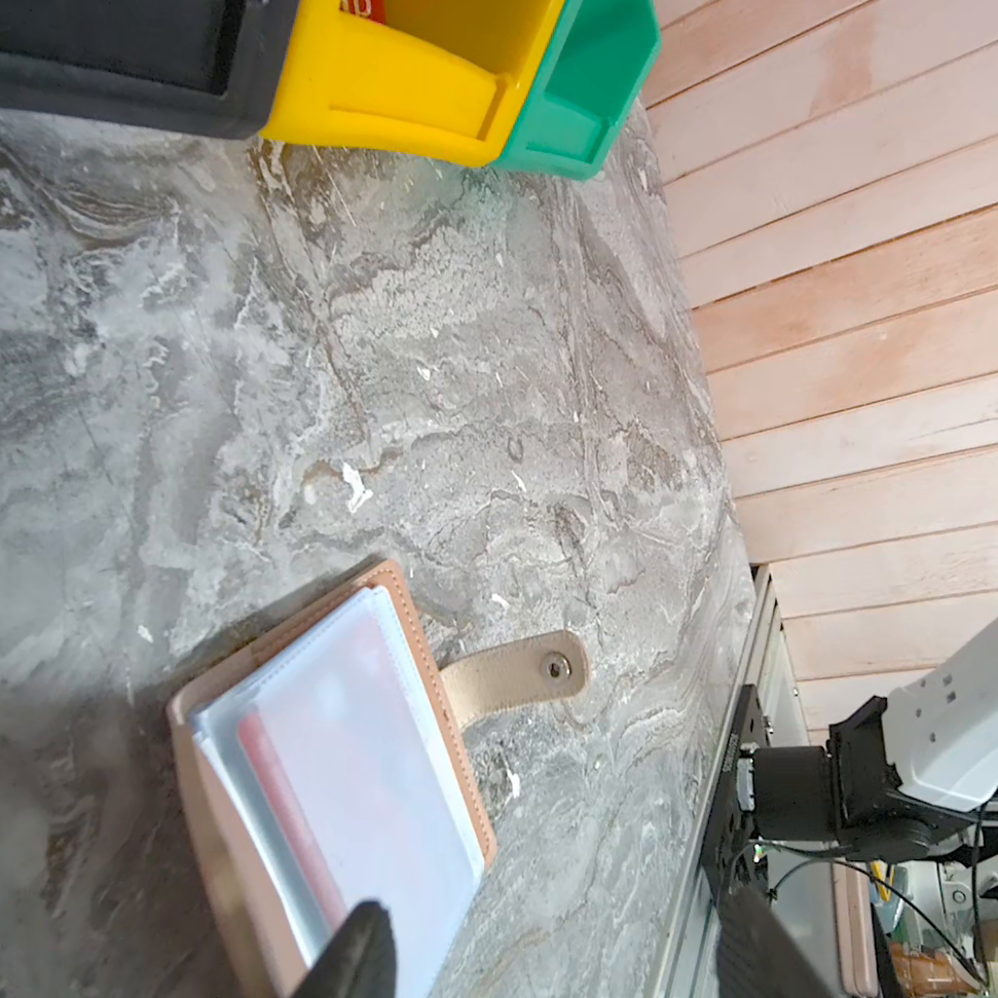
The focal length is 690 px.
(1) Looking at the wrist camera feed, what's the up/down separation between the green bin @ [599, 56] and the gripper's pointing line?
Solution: up by 5 inches
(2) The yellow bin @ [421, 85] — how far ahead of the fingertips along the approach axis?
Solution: 7 inches
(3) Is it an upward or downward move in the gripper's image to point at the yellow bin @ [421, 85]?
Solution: up
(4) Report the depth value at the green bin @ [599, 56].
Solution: 13 inches
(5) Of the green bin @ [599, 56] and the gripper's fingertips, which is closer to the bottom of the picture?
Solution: the gripper's fingertips
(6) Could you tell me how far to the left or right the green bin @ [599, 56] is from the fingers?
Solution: right by 1 inch
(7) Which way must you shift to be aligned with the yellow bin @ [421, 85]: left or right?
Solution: left
